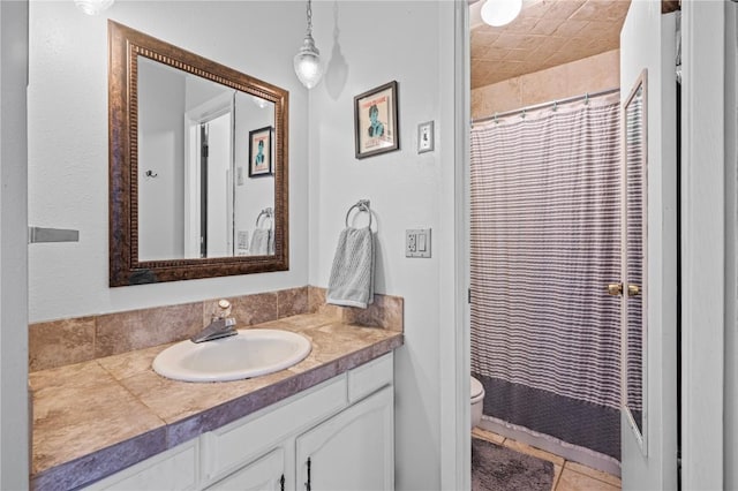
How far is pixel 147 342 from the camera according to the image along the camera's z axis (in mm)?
1151

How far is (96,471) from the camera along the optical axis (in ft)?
2.00

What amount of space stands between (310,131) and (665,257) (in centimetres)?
145

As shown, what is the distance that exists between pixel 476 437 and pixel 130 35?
250cm

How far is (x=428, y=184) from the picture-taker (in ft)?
4.31

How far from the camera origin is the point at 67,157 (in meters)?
1.00

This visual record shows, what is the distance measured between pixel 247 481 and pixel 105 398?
38 centimetres

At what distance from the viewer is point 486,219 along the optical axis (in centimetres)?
218

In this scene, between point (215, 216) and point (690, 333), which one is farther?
point (215, 216)

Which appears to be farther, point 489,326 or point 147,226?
point 489,326

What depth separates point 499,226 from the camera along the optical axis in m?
2.13

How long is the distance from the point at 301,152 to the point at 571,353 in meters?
1.76

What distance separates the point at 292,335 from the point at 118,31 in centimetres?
112

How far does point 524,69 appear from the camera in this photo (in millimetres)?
2182

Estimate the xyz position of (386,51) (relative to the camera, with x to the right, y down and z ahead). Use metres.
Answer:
(0.07, -0.79, 1.42)

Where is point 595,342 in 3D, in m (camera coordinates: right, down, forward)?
(1.18, 0.51, 1.82)

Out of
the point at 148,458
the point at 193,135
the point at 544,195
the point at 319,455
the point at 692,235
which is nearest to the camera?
the point at 148,458

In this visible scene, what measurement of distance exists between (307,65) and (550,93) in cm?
158

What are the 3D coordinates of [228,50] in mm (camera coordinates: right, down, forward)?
(-558, -778, 1398)

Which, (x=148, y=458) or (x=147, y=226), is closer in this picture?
(x=148, y=458)

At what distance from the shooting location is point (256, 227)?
4.95ft

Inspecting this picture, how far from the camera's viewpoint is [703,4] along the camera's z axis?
0.83 metres

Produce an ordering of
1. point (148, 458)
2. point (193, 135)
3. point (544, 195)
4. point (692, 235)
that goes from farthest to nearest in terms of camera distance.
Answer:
point (544, 195) → point (193, 135) → point (692, 235) → point (148, 458)
